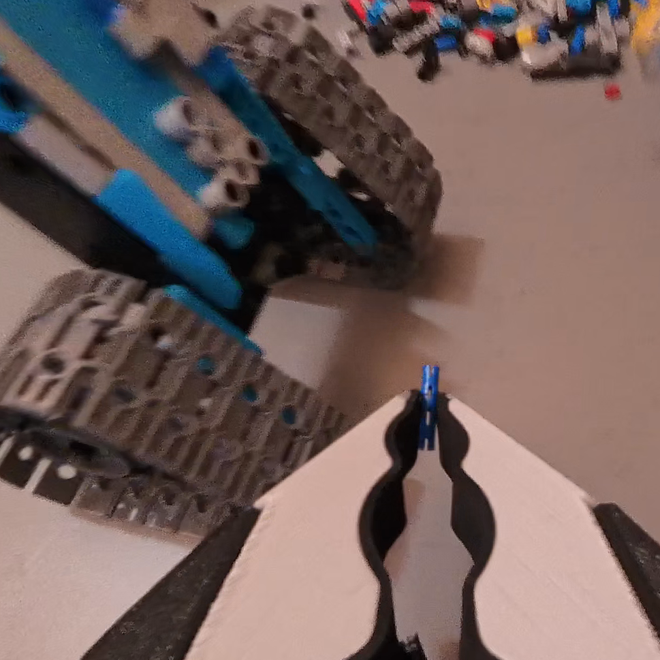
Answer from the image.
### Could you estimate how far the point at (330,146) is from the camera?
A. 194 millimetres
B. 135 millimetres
A

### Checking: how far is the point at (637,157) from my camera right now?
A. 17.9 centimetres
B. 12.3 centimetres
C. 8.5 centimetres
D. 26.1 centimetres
D

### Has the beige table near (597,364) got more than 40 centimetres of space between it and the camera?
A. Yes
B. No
B

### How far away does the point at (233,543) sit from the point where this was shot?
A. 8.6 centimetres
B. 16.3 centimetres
A

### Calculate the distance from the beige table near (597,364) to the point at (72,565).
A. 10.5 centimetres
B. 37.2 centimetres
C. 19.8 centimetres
C

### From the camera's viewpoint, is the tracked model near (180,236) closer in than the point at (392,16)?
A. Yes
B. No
A

